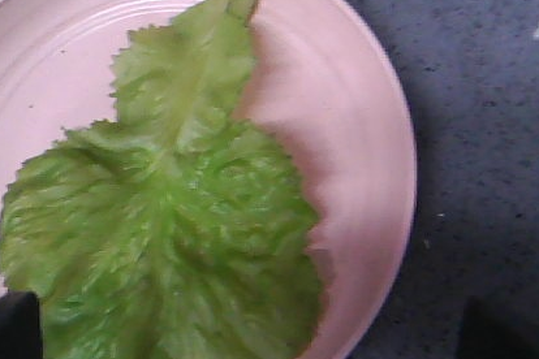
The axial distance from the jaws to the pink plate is 0.174 m.
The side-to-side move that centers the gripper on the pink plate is 0.098 m to the left.
